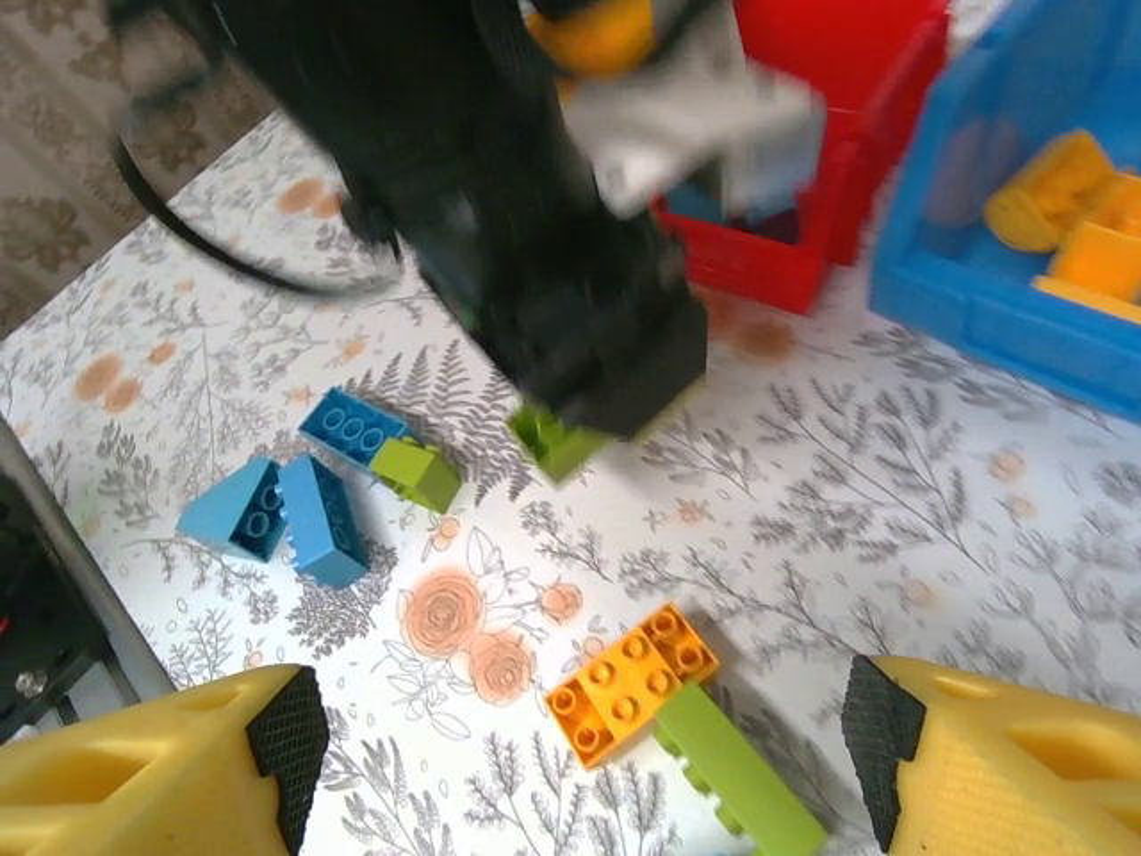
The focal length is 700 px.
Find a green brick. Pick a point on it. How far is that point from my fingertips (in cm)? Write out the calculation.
Where the fingertips would meet: pixel (584, 692), depth ≈ 9.3 cm
Green brick: pixel (758, 806), depth ≈ 21.9 cm
Forward = object depth - fingertip depth = 21.9 - 9.3 = 12.6 cm
Right of the fingertips ≈ 5.7 cm
Down from the fingertips ≈ 8.5 cm
Total distance = √(forward² + right² + down²) = √(12.6² + 5.7² + 8.5²) = 16.2 cm
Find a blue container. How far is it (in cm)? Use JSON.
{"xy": [1056, 66], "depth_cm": 30.3}
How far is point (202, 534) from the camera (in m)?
0.35
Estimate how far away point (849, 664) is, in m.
0.26
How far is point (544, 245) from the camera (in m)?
0.19
